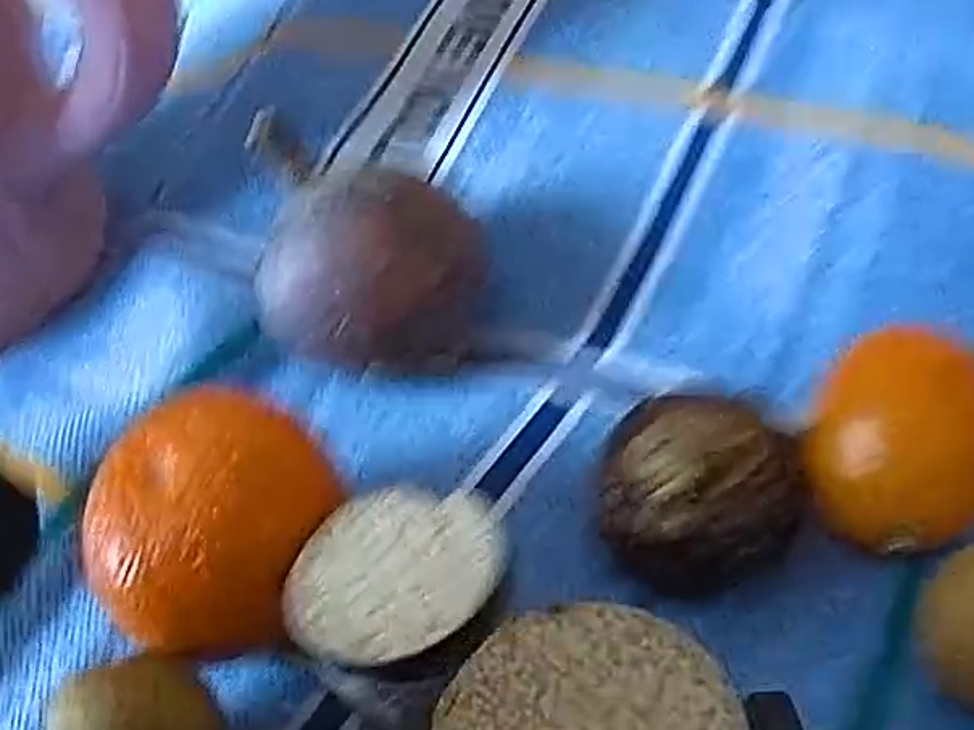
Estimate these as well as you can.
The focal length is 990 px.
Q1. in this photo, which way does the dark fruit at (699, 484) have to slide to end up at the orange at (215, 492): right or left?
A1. Left.

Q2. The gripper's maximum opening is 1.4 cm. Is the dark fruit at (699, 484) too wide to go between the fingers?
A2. Yes.

